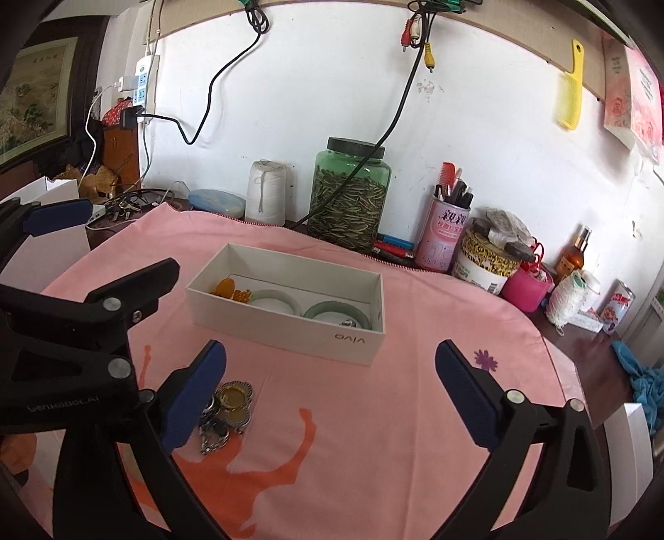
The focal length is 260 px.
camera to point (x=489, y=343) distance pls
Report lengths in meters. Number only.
0.268
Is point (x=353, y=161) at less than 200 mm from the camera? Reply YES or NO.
NO
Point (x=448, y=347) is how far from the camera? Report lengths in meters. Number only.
0.095
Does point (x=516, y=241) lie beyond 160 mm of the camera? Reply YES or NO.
YES
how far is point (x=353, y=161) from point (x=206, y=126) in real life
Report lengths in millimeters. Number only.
345
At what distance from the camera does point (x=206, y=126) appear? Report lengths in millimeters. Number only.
424
